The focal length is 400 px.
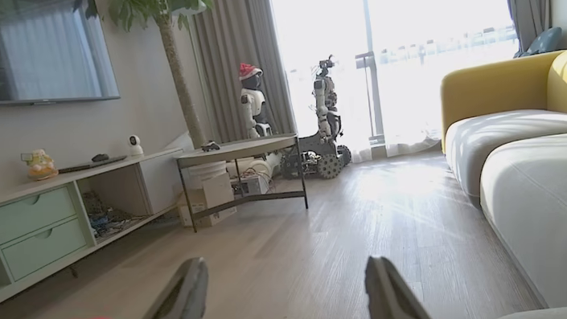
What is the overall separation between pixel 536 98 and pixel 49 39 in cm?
288.6

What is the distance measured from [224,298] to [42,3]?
193.3 centimetres

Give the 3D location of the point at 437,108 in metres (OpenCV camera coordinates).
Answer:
(1.432, -0.464, 3.806)

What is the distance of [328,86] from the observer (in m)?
3.501

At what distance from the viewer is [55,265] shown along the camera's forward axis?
5.513 ft

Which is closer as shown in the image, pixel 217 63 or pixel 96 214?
pixel 96 214

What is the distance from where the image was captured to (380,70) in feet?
12.953

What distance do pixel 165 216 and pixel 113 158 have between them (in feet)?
2.134

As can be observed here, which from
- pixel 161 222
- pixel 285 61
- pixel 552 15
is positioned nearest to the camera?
pixel 161 222

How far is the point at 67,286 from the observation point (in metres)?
1.885

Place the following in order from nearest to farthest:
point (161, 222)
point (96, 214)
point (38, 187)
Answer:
point (38, 187) < point (96, 214) < point (161, 222)

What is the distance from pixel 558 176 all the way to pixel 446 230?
2.459 ft

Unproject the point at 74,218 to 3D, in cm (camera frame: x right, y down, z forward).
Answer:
(-96.4, 27.2, 182.1)

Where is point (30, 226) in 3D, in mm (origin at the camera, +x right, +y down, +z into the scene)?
(-1039, 274, 1610)

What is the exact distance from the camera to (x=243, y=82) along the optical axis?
3.694 m

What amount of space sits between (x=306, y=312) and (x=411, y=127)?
3010 mm

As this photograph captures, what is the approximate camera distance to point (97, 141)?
251.0 cm

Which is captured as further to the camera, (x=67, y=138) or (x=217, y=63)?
(x=217, y=63)

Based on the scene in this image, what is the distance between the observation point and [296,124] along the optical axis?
400.1cm

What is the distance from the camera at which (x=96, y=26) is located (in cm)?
264.8

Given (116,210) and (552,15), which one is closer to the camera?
(116,210)

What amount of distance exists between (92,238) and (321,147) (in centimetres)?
209.4

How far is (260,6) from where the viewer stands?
154.33 inches
